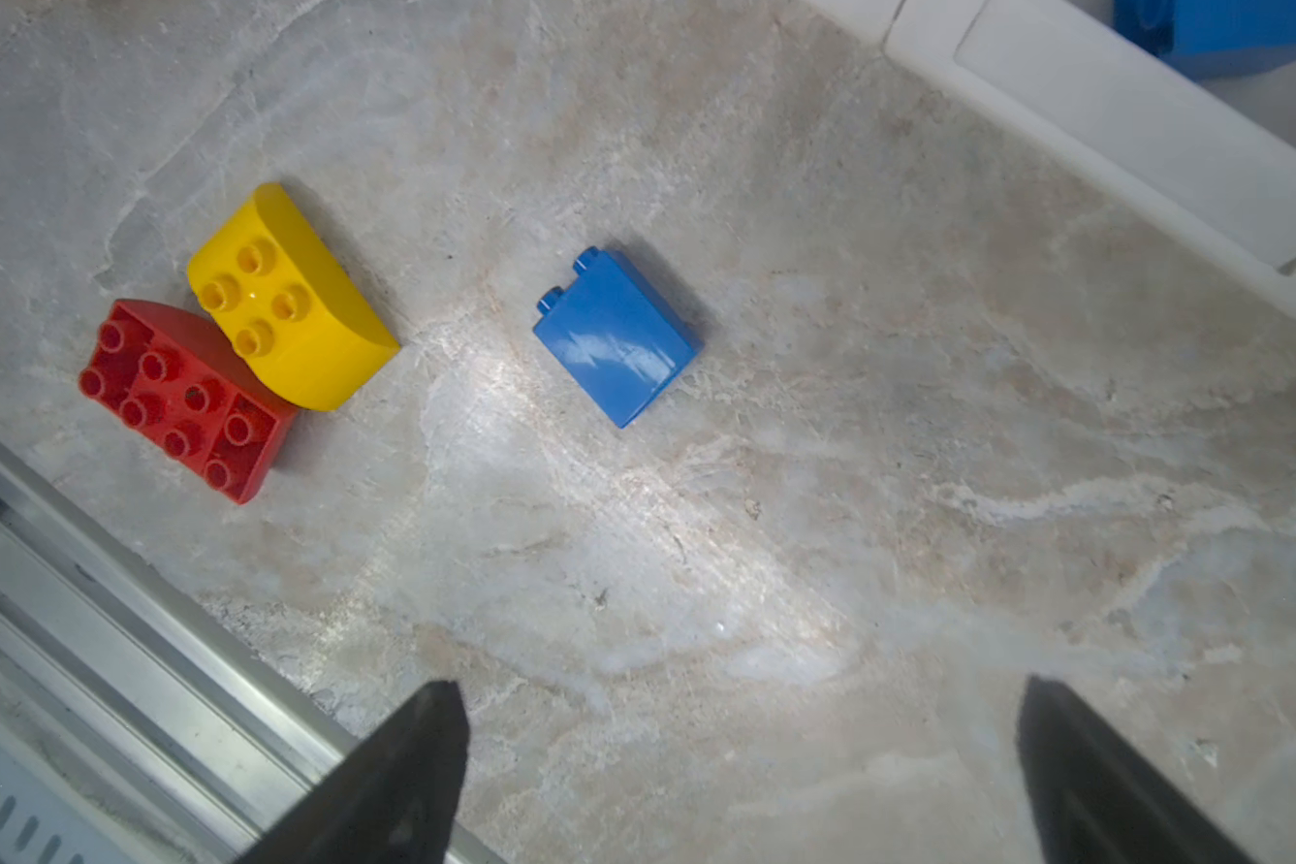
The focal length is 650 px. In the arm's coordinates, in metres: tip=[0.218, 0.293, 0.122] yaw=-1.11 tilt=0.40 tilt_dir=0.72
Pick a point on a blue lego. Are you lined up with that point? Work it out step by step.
Blue lego: at (615, 338)
Spot straight below the gripper: (777, 485)
Gap right in the image ≈ -0.045 m
Gap up in the image ≈ 0.044 m
Image right, in the arm's axes = (cos(yaw), sin(yaw)) = (cos(-1.11), sin(-1.11)) = (0.445, -0.896)
Image up, in the arm's axes = (-sin(yaw), cos(yaw)) = (0.896, 0.445)
Move = gap right × image right + gap up × image up = -0.045 × (0.445, -0.896) + 0.044 × (0.896, 0.445) = (0.019, 0.060) m
Target = tip + move = (0.218, 0.293) + (0.019, 0.060) = (0.237, 0.353) m
Length of the move = √(0.019² + 0.060²) = 0.063 m
Lined up (within 0.02 m)? 0.063 ≥ 0.02, so no
